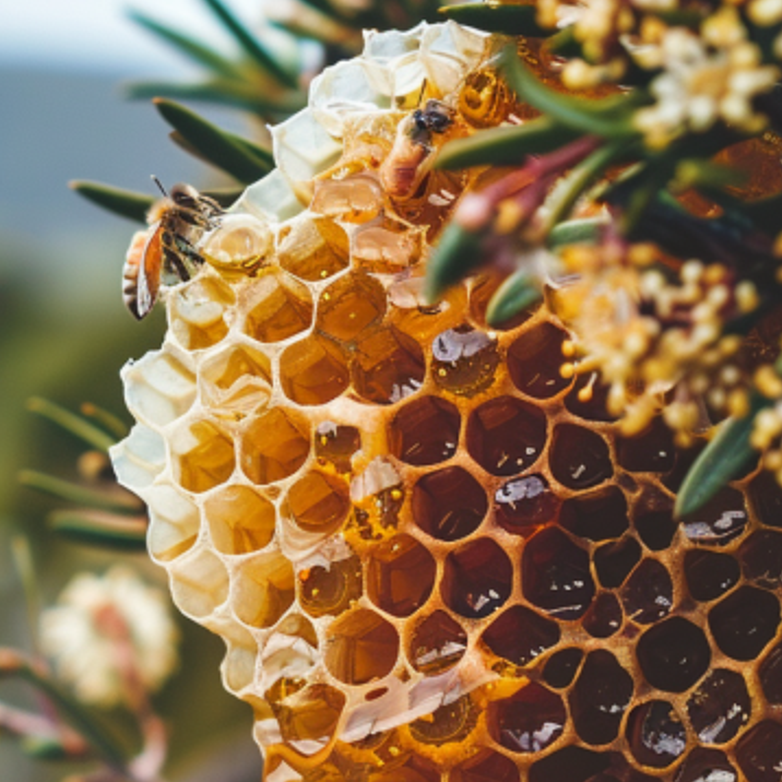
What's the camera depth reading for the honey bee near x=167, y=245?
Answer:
11 cm
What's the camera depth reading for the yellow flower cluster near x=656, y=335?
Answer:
8 cm
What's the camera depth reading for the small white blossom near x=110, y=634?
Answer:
17 cm
